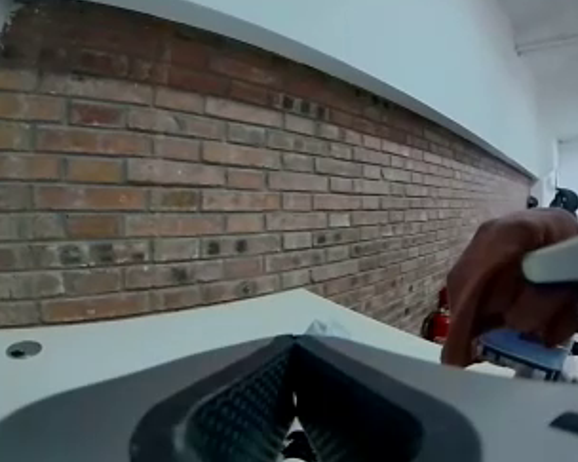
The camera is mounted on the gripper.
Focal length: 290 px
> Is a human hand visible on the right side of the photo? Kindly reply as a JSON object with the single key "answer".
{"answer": "yes"}
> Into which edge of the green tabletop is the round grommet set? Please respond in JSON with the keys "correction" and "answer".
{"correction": "The tabletop is white, not green.", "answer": "The round grommet is near the left edge of the photo."}
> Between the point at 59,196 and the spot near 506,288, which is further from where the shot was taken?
the point at 59,196
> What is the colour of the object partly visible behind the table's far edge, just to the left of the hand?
Red
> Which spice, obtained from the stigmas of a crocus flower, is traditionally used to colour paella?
Saffron
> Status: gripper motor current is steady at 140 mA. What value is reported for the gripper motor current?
The reported gripper motor current is 140 mA.
